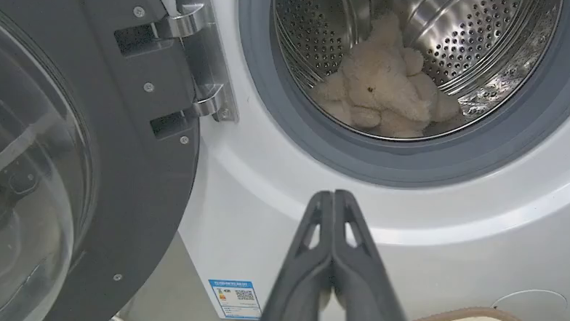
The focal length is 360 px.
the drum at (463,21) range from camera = 0.632 m
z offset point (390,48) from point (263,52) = 0.208 m
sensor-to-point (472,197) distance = 0.395 m
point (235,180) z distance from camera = 0.426 m
